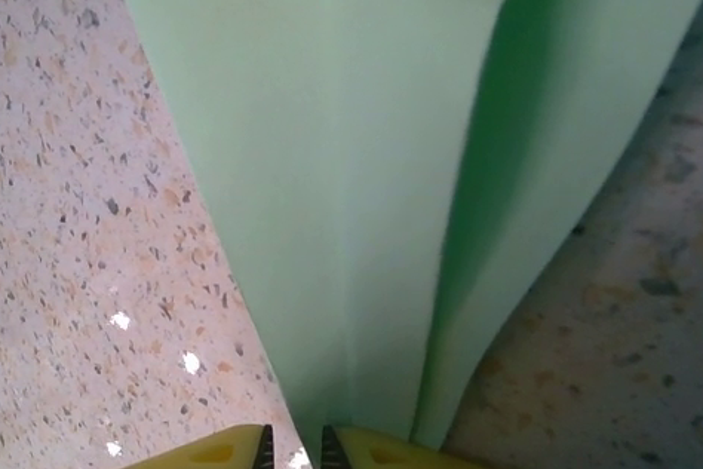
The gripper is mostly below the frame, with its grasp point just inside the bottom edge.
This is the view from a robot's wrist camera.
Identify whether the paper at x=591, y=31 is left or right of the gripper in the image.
right

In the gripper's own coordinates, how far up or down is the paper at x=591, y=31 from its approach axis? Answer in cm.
up: 6.6

